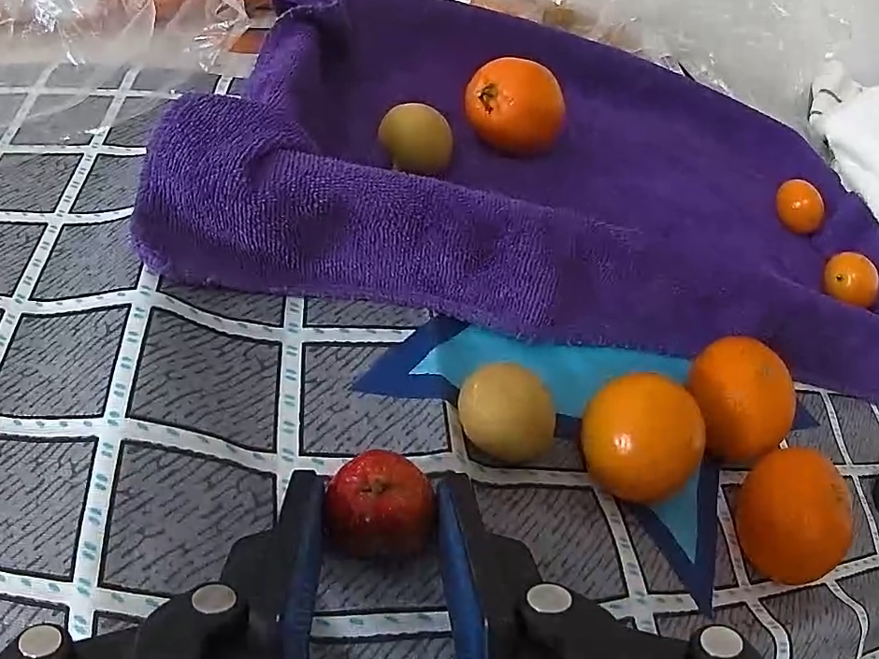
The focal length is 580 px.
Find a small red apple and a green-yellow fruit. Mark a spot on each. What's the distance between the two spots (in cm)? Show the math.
Small red apple: pixel (380, 498), depth ≈ 11.1 cm
Green-yellow fruit: pixel (416, 136), depth ≈ 19.4 cm
Offset in the image plane ≈ 10.5 cm
Depth offset = 19.4 - 11.1 = 8.3 cm
Total distance = sqrt(offset in the image plane^2 + depth offset^2) = sqrt(10.5^2 + 8.3^2) = 13.4 cm
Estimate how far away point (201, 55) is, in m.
0.208
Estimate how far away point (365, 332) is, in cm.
15.9
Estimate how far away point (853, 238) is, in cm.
24.3
